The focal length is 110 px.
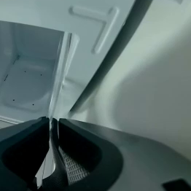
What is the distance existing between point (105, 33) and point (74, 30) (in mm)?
24

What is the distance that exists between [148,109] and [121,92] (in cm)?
3.4

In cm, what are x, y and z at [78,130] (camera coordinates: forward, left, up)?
(9.3, 1.3, -2.9)

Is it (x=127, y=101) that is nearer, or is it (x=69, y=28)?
(x=69, y=28)

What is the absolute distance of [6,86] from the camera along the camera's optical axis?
27.4 centimetres

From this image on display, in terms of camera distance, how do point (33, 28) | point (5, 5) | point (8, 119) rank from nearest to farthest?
1. point (5, 5)
2. point (8, 119)
3. point (33, 28)

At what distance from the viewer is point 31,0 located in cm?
4.4

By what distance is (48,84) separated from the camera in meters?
0.363

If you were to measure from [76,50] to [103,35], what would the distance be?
26 millimetres

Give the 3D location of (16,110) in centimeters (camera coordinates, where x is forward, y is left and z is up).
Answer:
(26.2, 21.6, -5.4)

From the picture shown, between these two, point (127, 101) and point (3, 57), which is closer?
point (127, 101)

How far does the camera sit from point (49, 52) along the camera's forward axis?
1.221 ft

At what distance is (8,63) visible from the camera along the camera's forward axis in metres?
0.288

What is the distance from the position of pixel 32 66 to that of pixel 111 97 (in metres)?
0.360

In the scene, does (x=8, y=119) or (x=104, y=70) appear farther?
(x=8, y=119)

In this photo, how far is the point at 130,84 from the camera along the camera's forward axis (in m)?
0.105

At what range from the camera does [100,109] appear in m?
0.150

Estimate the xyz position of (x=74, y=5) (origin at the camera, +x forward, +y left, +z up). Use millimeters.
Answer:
(55, 9, 56)

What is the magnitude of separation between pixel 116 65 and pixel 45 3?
9.2 cm

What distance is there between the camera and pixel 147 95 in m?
0.089

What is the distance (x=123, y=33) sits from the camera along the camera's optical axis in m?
0.106

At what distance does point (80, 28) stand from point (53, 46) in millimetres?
341

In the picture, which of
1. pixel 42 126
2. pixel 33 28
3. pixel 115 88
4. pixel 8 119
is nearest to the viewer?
pixel 42 126
